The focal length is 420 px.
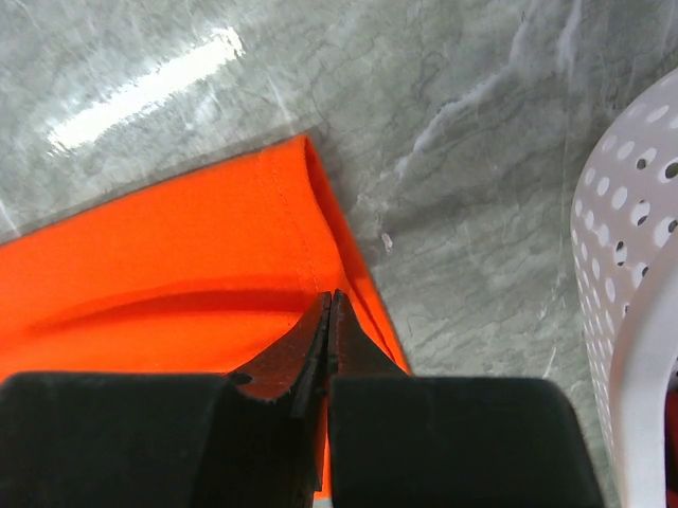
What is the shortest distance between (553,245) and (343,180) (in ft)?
0.295

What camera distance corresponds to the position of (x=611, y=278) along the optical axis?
113 mm

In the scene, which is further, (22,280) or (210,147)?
(22,280)

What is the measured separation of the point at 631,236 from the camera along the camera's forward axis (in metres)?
0.104

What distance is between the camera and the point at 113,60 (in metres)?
0.139

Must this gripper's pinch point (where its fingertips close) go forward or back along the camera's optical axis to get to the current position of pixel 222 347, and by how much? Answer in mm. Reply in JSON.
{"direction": "forward", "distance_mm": 39}

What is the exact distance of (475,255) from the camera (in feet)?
0.566

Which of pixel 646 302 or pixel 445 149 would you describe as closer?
pixel 646 302

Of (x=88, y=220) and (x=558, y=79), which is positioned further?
(x=88, y=220)

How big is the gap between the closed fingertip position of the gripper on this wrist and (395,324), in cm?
5.3

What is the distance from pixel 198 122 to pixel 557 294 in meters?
0.163

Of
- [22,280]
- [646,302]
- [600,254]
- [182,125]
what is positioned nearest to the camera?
[646,302]

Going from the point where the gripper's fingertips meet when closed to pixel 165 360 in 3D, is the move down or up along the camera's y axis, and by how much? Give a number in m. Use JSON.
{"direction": "down", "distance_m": 0.032}

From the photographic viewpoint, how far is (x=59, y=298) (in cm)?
17.9

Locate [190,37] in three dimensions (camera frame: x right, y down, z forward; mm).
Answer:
(-52, -70, 135)

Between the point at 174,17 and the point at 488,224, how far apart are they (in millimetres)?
133

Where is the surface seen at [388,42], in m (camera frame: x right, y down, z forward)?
(0.013, -0.068, 0.134)

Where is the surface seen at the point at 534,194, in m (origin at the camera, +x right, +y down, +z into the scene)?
(0.072, -0.022, 0.159)

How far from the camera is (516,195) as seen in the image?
159mm

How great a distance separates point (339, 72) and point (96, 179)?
4.02 inches

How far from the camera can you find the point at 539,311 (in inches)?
7.33

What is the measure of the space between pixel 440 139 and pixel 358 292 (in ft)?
0.234

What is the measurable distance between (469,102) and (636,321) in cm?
9.2

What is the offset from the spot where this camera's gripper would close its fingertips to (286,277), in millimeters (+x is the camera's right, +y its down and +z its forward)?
(-20, -8, 23)

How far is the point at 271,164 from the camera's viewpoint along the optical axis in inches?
5.96

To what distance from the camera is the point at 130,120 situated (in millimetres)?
148

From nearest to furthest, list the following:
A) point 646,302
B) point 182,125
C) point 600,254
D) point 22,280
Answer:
point 646,302 < point 600,254 < point 182,125 < point 22,280
